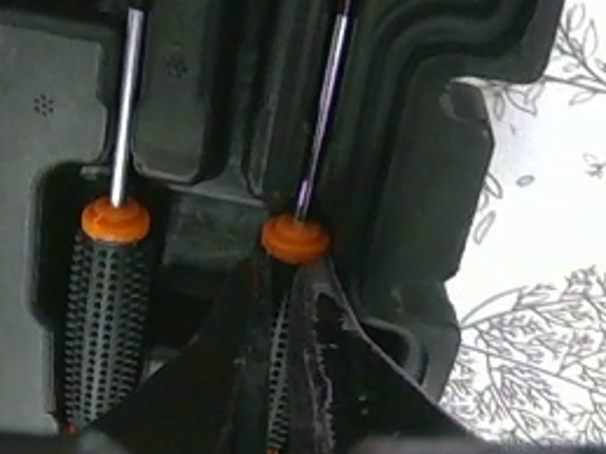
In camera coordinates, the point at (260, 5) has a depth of 13 centimetres.
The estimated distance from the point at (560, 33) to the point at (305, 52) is 4 centimetres.
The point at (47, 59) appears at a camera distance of 13 centimetres.
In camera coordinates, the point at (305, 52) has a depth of 12 centimetres.
